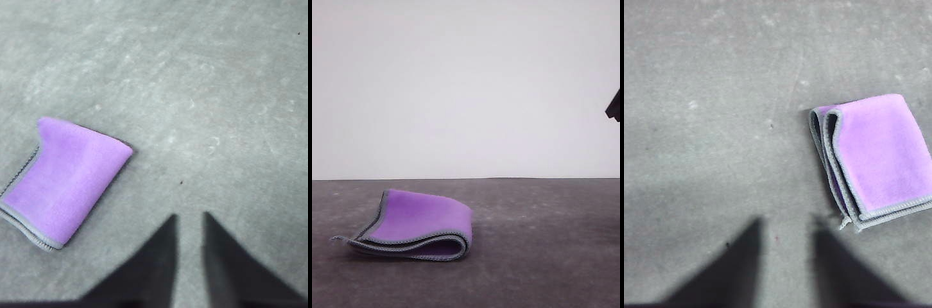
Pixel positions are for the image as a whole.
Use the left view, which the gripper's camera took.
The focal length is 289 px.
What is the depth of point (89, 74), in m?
0.43
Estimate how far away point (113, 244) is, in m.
0.27
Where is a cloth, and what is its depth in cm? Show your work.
Position in the image: (65, 187)
Edges: (18, 228), (91, 129)
Size in the image = √((91 − 18)² + (228 − 129)²) = 123 px
Real size ≈ 12.6 cm
Distance = focal length × real size ÷ size in the image = 289 × 12.6 ÷ 123 = 29.6 cm
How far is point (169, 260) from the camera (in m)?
0.09
